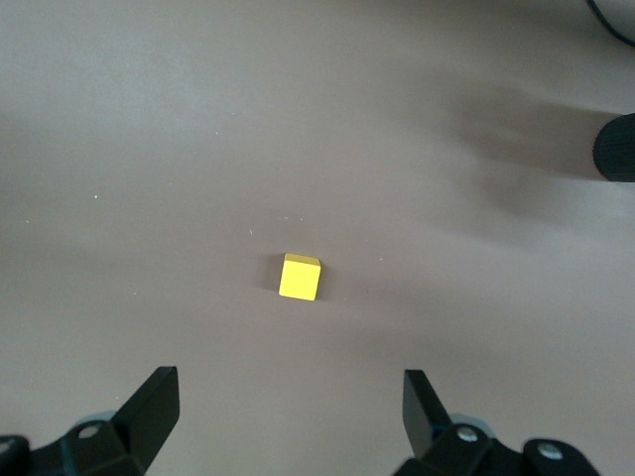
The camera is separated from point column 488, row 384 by 62 cm.
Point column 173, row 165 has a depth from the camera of 53 cm.
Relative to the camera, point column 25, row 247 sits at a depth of 54 cm.
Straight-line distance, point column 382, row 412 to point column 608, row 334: 39 cm.
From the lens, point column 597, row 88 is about 54 cm away.
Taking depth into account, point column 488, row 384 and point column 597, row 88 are 47 cm apart.
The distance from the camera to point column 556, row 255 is 58 cm.
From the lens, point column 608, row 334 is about 61 cm away.
